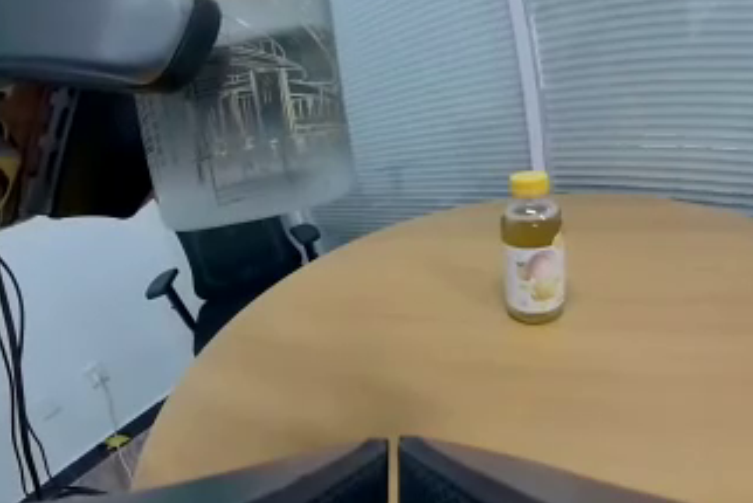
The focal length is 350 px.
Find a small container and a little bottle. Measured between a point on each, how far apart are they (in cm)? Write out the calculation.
Small container: at (242, 104), depth ≈ 7.9 cm
Little bottle: at (527, 253), depth ≈ 35.7 cm
Offset across the image ≈ 18.3 cm
Depth offset = 35.7 − 7.9 = 27.8 cm
Distance = √(offset across the image² + depth offset²) = √(18.3² + 27.8²) = 33.3 cm
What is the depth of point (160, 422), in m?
0.37
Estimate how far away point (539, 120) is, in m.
0.75
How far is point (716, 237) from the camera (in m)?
0.45
